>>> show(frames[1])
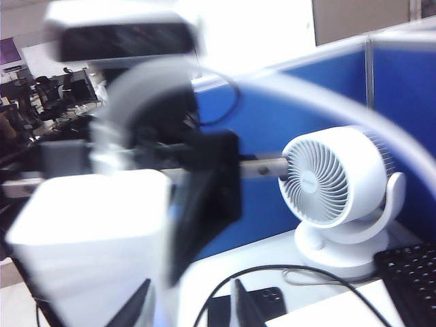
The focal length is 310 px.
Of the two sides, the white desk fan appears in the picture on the right.
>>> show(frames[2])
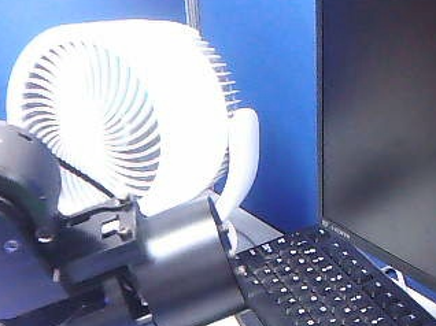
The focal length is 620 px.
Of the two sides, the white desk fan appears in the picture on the left.
